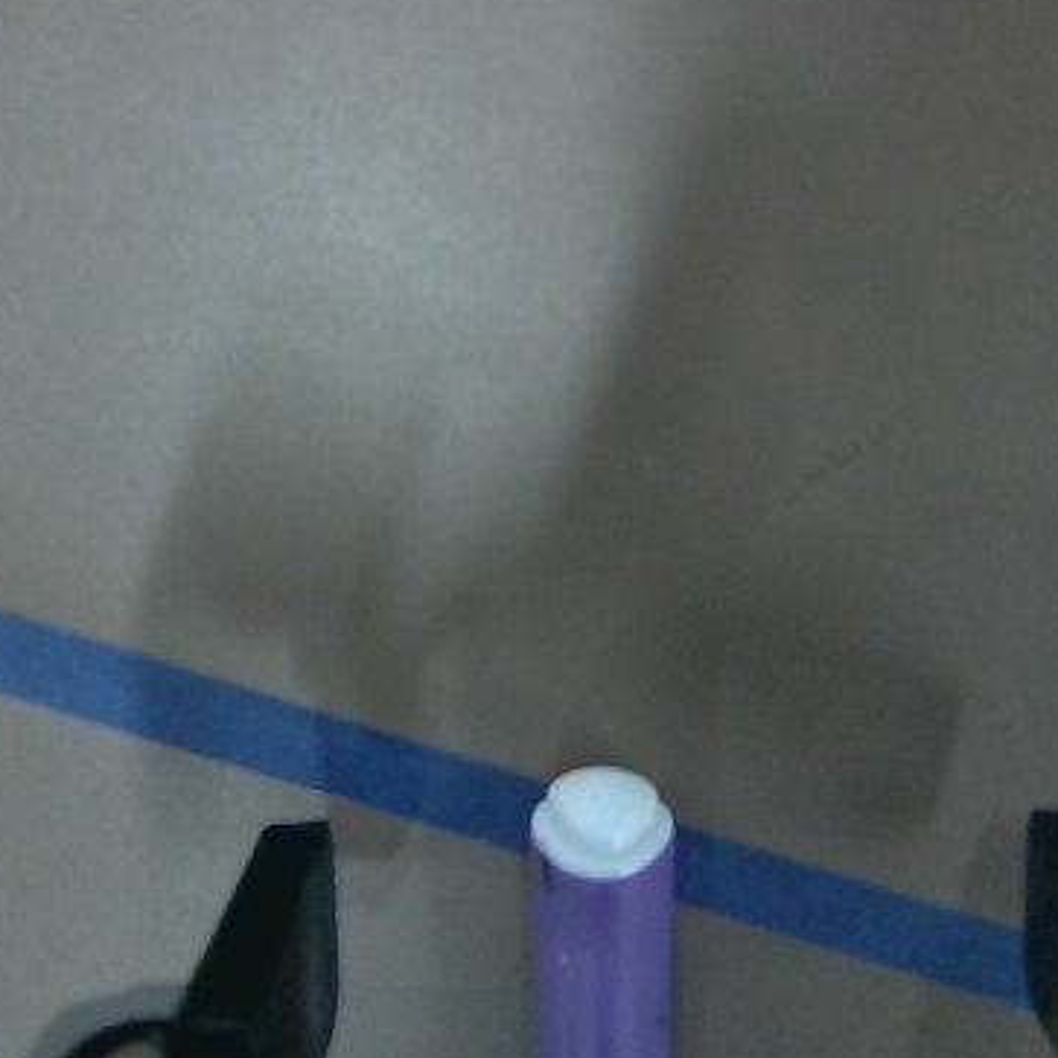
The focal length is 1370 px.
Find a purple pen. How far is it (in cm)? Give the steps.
Location: (598, 826)
Endpoints: (534, 921), (671, 921)
Size in the image = 671 - 534 = 137 px
Real size ≈ 1.7 cm
Depth = focal length · real size / size in the image = 1370 · 1.7 / 137 = 17.0 cm
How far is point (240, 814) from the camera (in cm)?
17.8
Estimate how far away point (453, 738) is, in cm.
17.4
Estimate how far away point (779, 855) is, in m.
0.178
